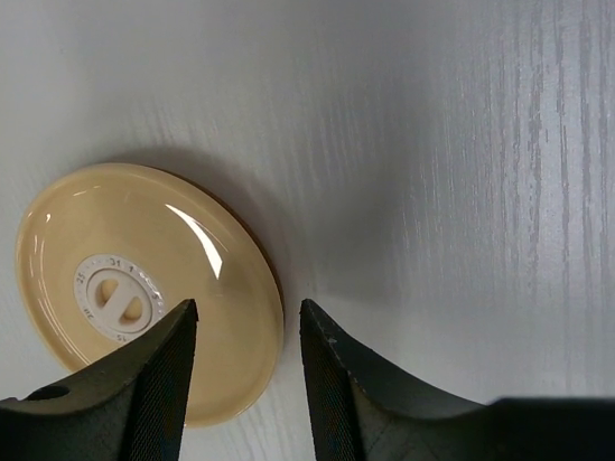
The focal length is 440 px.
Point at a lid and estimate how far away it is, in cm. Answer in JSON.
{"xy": [66, 238], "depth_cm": 17.2}
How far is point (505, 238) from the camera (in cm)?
12.6
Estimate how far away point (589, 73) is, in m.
0.105
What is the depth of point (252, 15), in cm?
12.6
